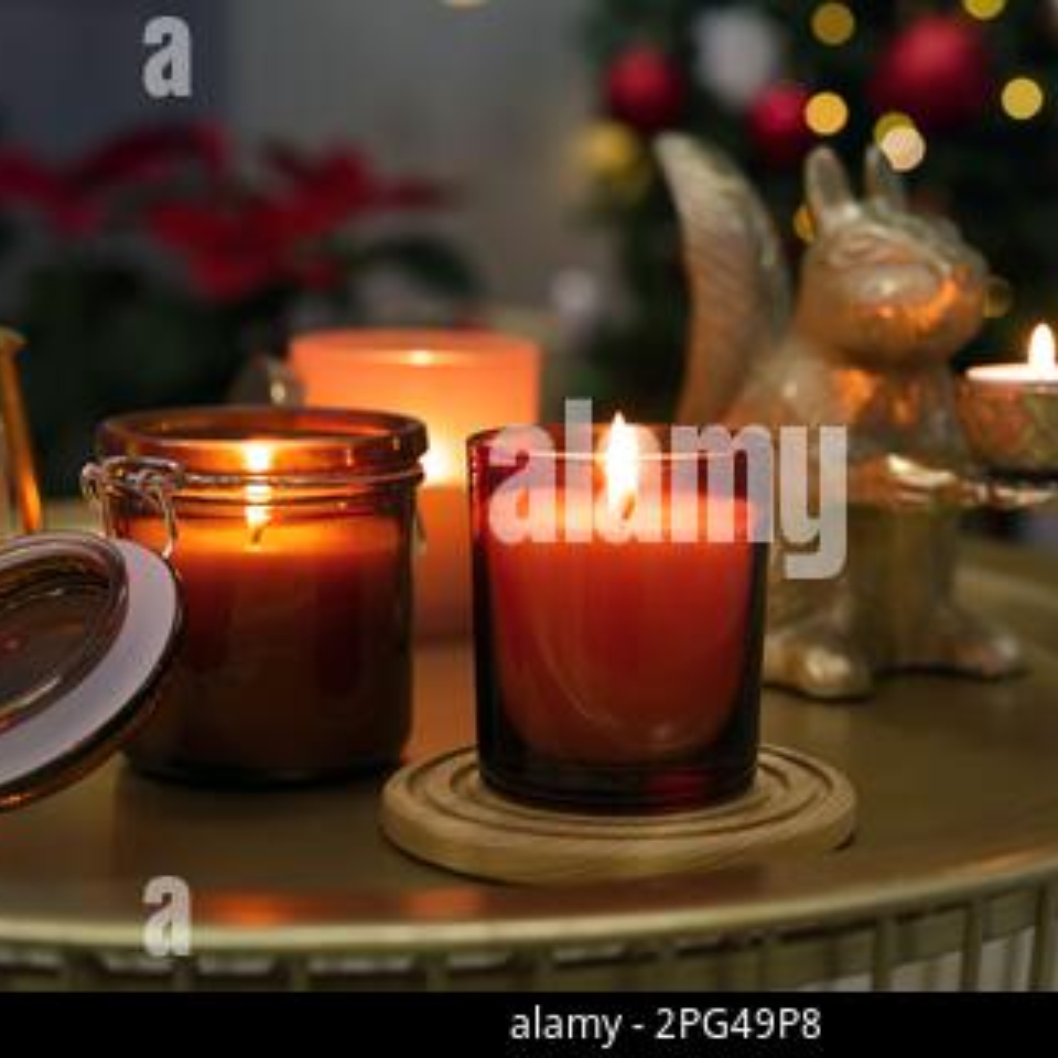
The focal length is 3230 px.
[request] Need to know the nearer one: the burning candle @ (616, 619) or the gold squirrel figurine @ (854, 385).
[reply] It's the burning candle.
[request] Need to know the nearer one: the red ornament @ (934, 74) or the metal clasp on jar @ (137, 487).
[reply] It's the metal clasp on jar.
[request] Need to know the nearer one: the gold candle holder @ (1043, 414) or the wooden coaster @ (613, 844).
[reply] It's the wooden coaster.
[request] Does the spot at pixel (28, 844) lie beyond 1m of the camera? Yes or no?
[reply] No
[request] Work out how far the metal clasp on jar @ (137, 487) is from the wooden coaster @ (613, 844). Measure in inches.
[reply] Roughly 6.7in.
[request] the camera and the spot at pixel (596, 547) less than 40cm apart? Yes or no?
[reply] No
